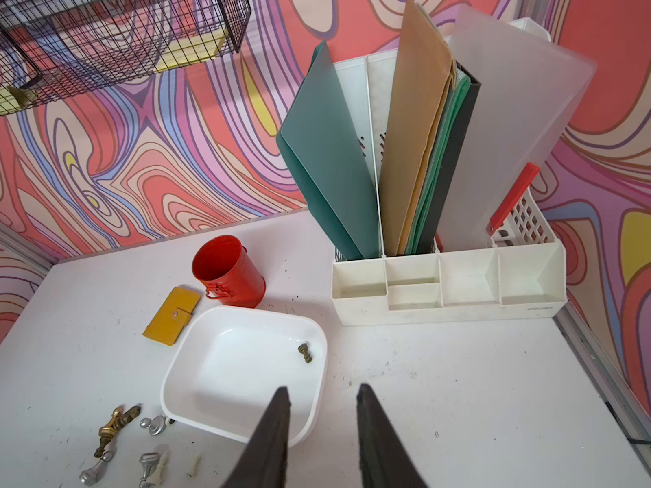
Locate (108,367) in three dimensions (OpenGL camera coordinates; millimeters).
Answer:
(-427, -226, -536)

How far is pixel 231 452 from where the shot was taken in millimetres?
402

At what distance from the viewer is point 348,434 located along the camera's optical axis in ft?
1.259

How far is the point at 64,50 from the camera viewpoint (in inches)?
17.12

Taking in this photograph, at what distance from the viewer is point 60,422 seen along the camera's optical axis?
0.487m

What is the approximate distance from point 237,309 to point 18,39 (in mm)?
515

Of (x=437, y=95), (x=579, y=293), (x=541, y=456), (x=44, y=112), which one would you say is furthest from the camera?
(x=44, y=112)

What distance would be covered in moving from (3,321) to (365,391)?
1.011m

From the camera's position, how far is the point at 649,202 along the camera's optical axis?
322 millimetres

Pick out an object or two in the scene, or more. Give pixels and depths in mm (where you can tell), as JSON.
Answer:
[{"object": "white box", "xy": [240, 372], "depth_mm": 470}, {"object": "red cup", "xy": [229, 270]}]

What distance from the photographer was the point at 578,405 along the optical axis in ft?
1.149

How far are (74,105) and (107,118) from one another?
0.055 metres

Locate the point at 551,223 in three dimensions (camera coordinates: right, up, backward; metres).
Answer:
(0.396, 0.033, -0.478)

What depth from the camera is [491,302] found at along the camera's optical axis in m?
0.426

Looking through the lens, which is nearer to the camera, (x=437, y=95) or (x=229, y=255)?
(x=437, y=95)

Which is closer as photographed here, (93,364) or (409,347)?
(409,347)

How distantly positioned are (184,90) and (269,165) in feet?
0.670

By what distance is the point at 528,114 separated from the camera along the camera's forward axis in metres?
0.311
